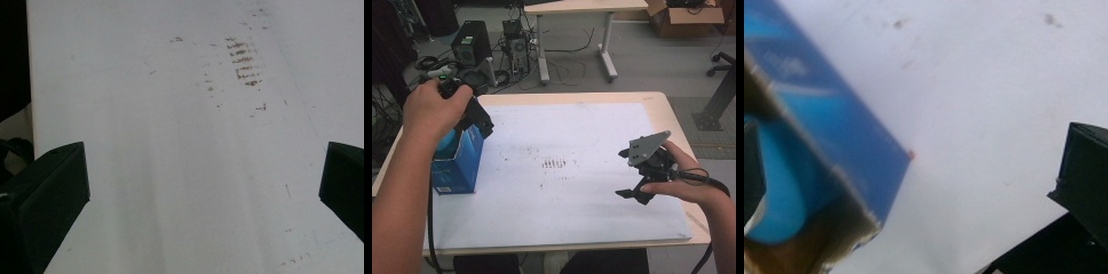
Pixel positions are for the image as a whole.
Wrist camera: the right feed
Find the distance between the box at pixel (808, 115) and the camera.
198 millimetres
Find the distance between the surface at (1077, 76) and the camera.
330 millimetres
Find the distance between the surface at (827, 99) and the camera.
250 millimetres
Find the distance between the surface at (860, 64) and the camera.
331 millimetres
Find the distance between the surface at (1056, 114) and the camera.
337 millimetres
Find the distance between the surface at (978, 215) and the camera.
360 millimetres
